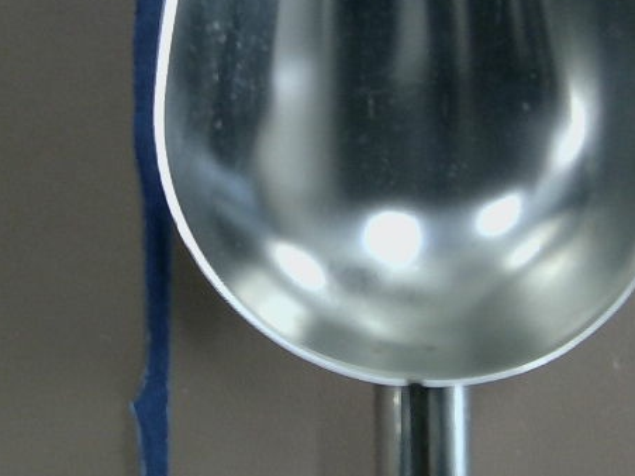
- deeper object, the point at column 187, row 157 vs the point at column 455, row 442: the point at column 455, row 442
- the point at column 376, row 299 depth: 0.151 m
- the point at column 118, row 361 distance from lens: 0.167 m
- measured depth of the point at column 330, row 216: 0.151 m
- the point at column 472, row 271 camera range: 0.156 m
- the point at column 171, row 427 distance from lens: 0.171 m
